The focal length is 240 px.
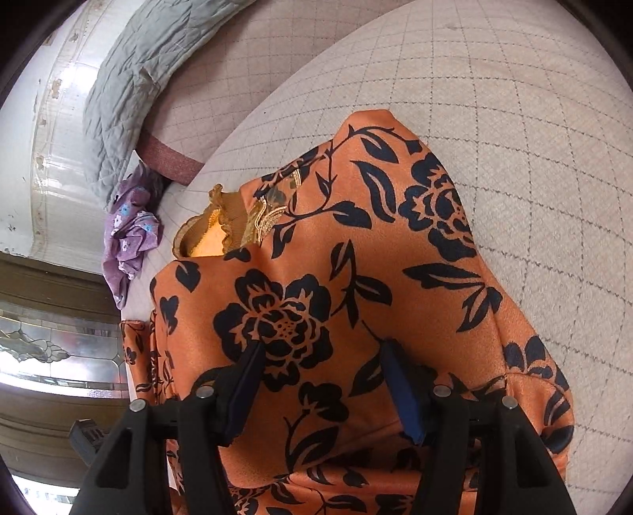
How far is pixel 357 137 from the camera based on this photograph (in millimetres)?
130

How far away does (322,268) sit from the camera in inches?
5.77

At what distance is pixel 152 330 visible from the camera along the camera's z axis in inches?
13.07

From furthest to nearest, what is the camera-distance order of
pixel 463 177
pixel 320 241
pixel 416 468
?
pixel 320 241, pixel 463 177, pixel 416 468

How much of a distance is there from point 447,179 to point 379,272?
6.4 centimetres

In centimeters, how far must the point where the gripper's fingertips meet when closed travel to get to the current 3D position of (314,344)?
0.7

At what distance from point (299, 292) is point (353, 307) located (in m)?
0.04

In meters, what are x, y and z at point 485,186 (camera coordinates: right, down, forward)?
(0.086, -0.048, 0.099)

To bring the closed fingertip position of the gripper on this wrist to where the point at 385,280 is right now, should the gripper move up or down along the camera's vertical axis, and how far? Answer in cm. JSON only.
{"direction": "up", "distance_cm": 3.6}

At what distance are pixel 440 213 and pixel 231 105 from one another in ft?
1.24

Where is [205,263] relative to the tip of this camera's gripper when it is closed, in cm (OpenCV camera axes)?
(-7.3, -4.6, 1.0)

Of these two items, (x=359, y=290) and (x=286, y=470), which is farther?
(x=359, y=290)

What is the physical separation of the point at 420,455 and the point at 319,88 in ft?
1.06

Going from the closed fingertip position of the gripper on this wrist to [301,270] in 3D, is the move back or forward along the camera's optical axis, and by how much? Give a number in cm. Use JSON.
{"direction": "forward", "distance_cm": 2.6}

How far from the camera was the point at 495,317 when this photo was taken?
0.273ft

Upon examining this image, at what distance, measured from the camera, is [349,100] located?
17.3 centimetres

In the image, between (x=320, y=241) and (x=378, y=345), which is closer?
(x=378, y=345)

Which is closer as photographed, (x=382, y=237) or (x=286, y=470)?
(x=286, y=470)

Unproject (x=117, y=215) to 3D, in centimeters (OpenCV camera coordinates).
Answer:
(-41.5, -13.0, 35.4)

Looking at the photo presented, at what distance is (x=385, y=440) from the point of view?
102mm

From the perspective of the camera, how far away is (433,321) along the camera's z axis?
3.92 inches

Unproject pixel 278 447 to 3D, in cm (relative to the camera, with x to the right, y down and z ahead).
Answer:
(-2.0, 7.8, 9.2)

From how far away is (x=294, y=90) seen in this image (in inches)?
9.42

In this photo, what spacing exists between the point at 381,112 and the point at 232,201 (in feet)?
0.52

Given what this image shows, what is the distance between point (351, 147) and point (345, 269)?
76mm

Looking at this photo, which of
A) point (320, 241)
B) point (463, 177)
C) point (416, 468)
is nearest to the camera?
point (416, 468)

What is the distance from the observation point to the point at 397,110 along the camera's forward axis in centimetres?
14.1
